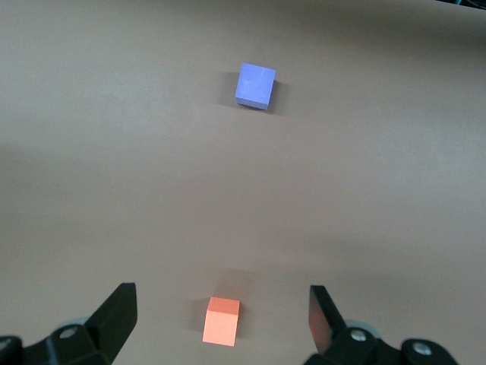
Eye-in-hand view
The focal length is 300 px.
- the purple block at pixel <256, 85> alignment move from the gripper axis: right: 3.4 centimetres, then up: 18.9 centimetres
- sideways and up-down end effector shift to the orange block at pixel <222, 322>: left: 2.9 centimetres, then down: 24.4 centimetres
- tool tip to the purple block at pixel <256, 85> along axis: 37.2 centimetres
